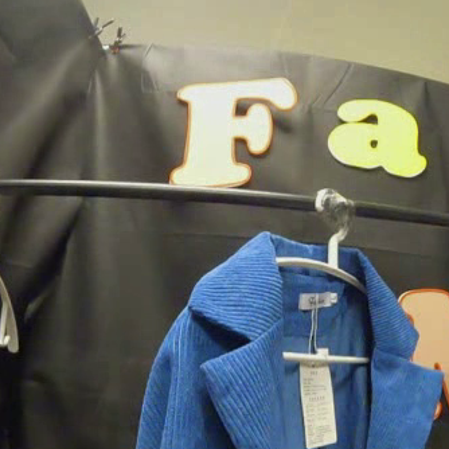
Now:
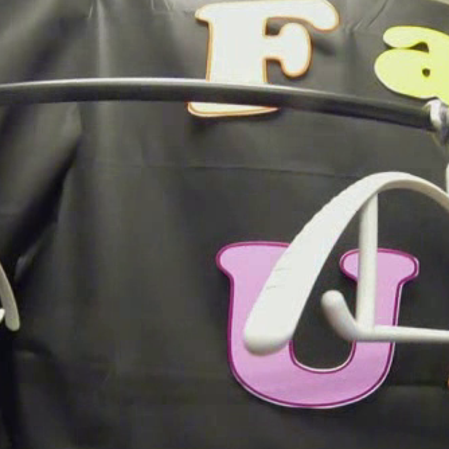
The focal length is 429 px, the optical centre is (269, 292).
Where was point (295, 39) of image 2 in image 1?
[259, 119]
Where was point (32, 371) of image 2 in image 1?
[35, 398]
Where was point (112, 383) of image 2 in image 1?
[101, 410]
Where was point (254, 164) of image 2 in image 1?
[223, 232]
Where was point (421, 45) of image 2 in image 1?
[371, 117]
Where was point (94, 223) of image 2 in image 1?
[91, 278]
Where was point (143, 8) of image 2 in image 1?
[134, 86]
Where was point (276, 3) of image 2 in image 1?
[245, 84]
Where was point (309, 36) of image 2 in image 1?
[272, 116]
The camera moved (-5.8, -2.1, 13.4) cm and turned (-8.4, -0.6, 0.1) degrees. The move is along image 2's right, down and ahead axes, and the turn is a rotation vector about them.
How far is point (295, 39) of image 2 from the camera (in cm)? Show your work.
Match in image 1: (259, 119)
Lens distortion: too large to triangulate
Estimated depth ≈ 65.5 cm
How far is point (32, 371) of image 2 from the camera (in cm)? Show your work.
Match in image 1: (35, 398)
Lens distortion: too large to triangulate
Estimated depth ≈ 57.9 cm
